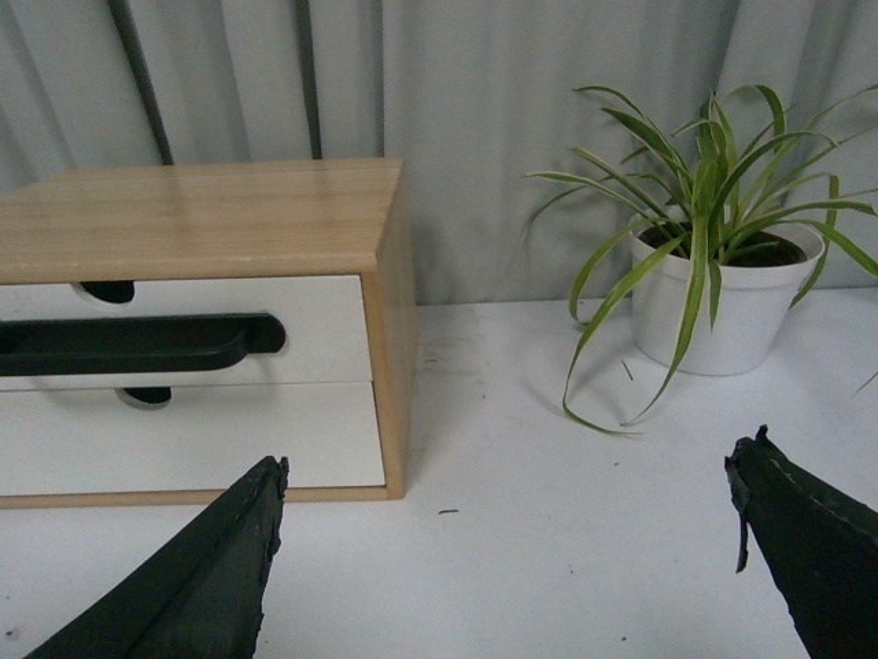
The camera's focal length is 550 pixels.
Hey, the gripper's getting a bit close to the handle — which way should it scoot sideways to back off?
right

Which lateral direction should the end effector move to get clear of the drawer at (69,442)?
right

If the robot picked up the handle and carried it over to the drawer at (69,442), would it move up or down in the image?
down

